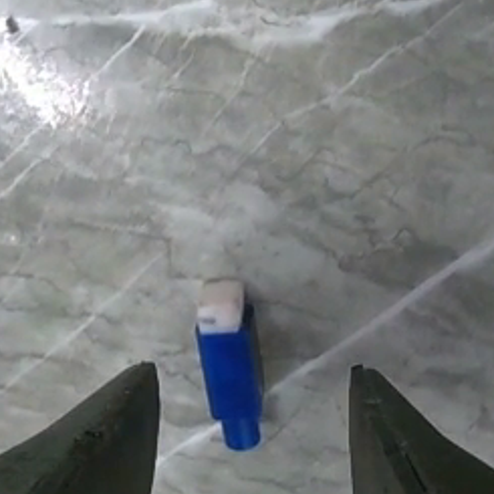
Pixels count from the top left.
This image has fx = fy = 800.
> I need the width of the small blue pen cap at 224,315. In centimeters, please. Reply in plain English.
The small blue pen cap at 224,315 has a width of 1.2 cm.
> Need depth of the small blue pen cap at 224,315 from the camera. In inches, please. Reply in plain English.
The small blue pen cap at 224,315 is at a depth of 6.7 in.
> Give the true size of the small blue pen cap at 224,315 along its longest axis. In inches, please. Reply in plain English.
A ruler laid along the small blue pen cap at 224,315 would read about 1.6 in.
